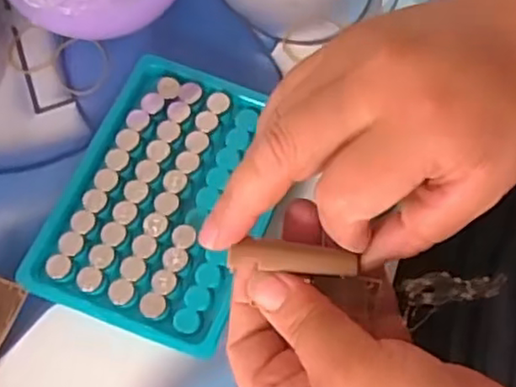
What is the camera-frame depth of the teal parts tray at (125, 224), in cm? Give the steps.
Opposite edges: (207, 73), (110, 325)
Physical size parallel to the image plane ≈ 12.9 cm
Size in the image = √((207 - 110)² + (325 - 73)²) = 270 px
Focal length ≈ 660 px
Depth = focal length · physical size / size in the image = 660 · 12.9 / 270 = 31.5 cm
